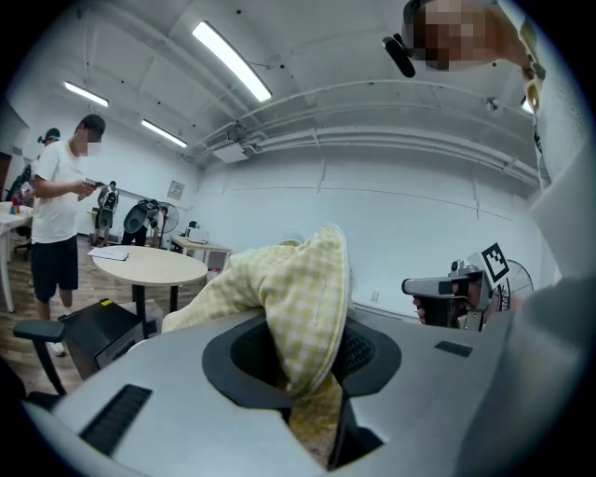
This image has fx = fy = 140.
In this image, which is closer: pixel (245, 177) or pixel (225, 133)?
pixel (225, 133)

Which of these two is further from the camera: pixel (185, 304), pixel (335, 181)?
pixel (335, 181)

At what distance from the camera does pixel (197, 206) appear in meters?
4.66

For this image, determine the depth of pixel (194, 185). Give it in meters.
4.84

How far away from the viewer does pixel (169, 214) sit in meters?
3.38

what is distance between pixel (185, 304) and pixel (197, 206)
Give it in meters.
4.21

